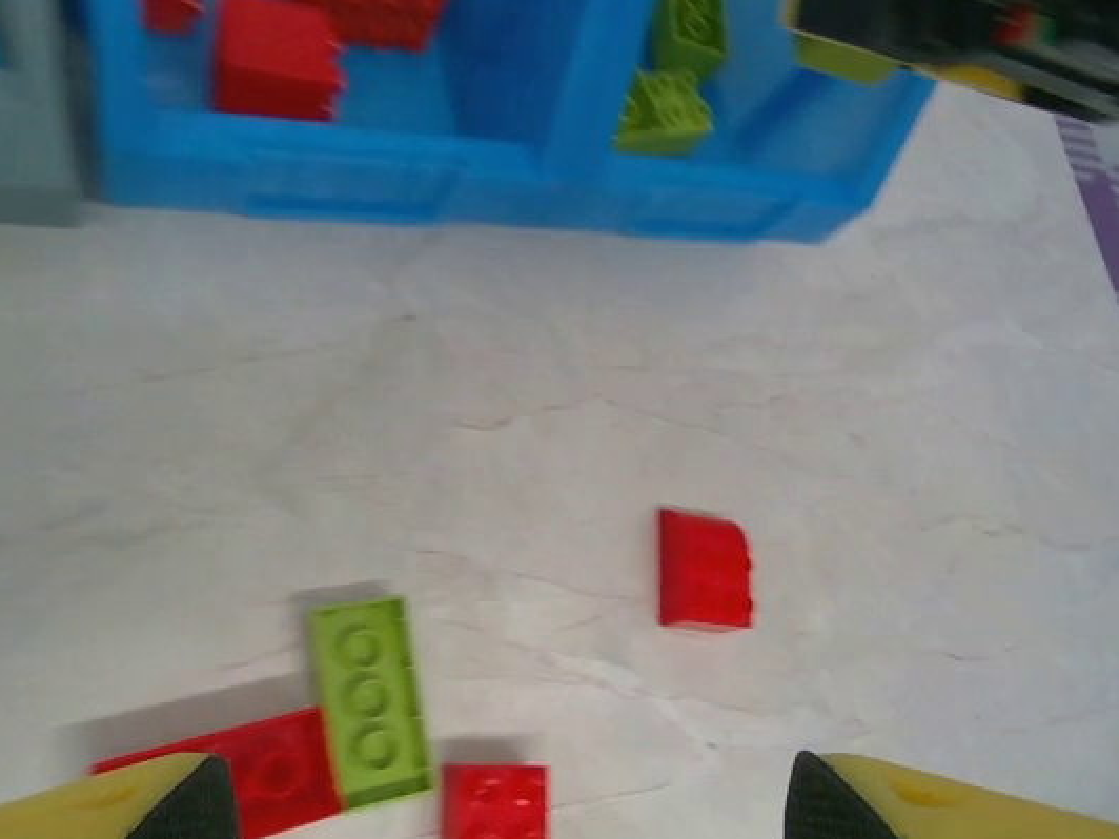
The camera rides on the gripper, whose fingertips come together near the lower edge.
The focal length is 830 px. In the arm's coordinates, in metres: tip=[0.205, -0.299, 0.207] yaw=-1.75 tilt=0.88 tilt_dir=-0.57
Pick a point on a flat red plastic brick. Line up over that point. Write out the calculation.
Flat red plastic brick: pixel (255, 768)
Going straight down, the gripper lands at: (265, 787)
Gap right in the image ≈ -0.003 m
Gap up in the image ≈ 0.005 m
Image right, in the arm's axes = (cos(yaw), sin(yaw)) = (cos(-1.75), sin(-1.75)) = (-0.178, -0.984)
Image up, in the arm's axes = (-sin(yaw), cos(yaw)) = (0.984, -0.178)
Move = gap right × image right + gap up × image up = -0.003 × (-0.178, -0.984) + 0.005 × (0.984, -0.178) = (0.005, 0.002) m
Target = tip + move = (0.205, -0.299) + (0.005, 0.002) = (0.210, -0.297) m
Distance to move = √(0.005² + 0.002²) = 0.005 m
Already lined up (within 0.02 m)? 0.005 < 0.02, so yes
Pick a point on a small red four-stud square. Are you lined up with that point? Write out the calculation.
Small red four-stud square: pixel (493, 814)
Going straight down, the gripper lands at: (265, 787)
Gap right in the image ≈ 0.073 m
Gap up in the image ≈ -0.009 m
Image right, in the arm's axes = (cos(yaw), sin(yaw)) = (cos(-1.75), sin(-1.75)) = (-0.178, -0.984)
Image up, in the arm's axes = (-sin(yaw), cos(yaw)) = (0.984, -0.178)
Move = gap right × image right + gap up × image up = 0.073 × (-0.178, -0.984) + (-0.009) × (0.984, -0.178) = (-0.022, -0.070) m
Target = tip + move = (0.205, -0.299) + (-0.022, -0.070) = (0.183, -0.369) m
Distance to move = √((-0.022)² + (-0.070)²) = 0.073 m
Lined up (within 0.02 m)? 0.073 ≥ 0.02, so no
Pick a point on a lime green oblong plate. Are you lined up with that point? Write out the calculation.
Lime green oblong plate: pixel (369, 694)
Going straight down, the gripper lands at: (265, 787)
Gap right in the image ≈ 0.033 m
Gap up in the image ≈ 0.027 m
Image right, in the arm's axes = (cos(yaw), sin(yaw)) = (cos(-1.75), sin(-1.75)) = (-0.178, -0.984)
Image up, in the arm's axes = (-sin(yaw), cos(yaw)) = (0.984, -0.178)
Move = gap right × image right + gap up × image up = 0.033 × (-0.178, -0.984) + 0.027 × (0.984, -0.178) = (0.021, -0.037) m
Target = tip + move = (0.205, -0.299) + (0.021, -0.037) = (0.226, -0.336) m
Distance to move = √(0.021² + (-0.037)²) = 0.043 m
Lined up (within 0.02 m)? 0.043 ≥ 0.02, so no
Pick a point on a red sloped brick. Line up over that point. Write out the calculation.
Red sloped brick: pixel (703, 568)
Going straight down, the gripper lands at: (265, 787)
Gap right in the image ≈ 0.159 m
Gap up in the image ≈ 0.078 m
Image right, in the arm's axes = (cos(yaw), sin(yaw)) = (cos(-1.75), sin(-1.75)) = (-0.178, -0.984)
Image up, in the arm's axes = (-sin(yaw), cos(yaw)) = (0.984, -0.178)
Move = gap right × image right + gap up × image up = 0.159 × (-0.178, -0.984) + 0.078 × (0.984, -0.178) = (0.048, -0.170) m
Target = tip + move = (0.205, -0.299) + (0.048, -0.170) = (0.253, -0.469) m
Distance to move = √(0.048² + (-0.170)²) = 0.177 m
Already lined up (within 0.02 m)? 0.177 ≥ 0.02, so no
